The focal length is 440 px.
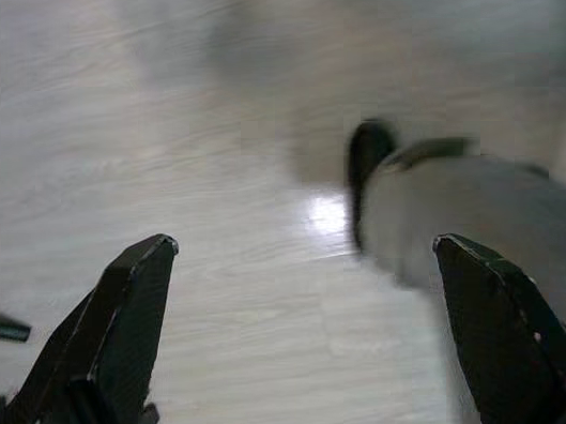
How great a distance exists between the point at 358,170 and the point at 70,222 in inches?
15.87

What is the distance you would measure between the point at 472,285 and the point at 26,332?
72.0 cm

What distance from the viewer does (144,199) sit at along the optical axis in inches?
23.18

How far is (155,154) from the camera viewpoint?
573 millimetres

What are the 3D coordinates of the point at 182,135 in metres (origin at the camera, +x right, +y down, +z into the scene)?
(-0.132, -0.101, 0.567)

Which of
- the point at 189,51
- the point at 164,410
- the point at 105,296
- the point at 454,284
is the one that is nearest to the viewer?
the point at 105,296

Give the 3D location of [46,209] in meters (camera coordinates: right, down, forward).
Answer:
(-0.329, -0.004, 0.597)

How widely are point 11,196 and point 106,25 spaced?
0.272 meters

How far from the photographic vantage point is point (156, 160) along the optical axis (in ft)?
1.886

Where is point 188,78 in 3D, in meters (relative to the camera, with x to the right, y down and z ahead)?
(-0.120, -0.170, 0.547)

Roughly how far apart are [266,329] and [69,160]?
14.30 inches

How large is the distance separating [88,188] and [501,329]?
595 mm

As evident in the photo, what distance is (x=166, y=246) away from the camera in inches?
4.09

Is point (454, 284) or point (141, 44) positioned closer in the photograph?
point (454, 284)

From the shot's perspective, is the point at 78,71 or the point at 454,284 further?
the point at 78,71

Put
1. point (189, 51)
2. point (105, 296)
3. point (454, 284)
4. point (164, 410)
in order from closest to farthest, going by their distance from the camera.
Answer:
point (105, 296) < point (454, 284) < point (189, 51) < point (164, 410)

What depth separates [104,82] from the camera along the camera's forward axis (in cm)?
55.3

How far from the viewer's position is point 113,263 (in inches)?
3.53

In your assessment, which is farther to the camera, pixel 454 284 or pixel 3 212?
pixel 3 212

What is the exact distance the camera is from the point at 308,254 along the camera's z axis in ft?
1.982

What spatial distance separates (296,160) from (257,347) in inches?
11.18

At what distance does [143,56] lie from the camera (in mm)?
543

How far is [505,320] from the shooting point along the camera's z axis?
3.10 inches
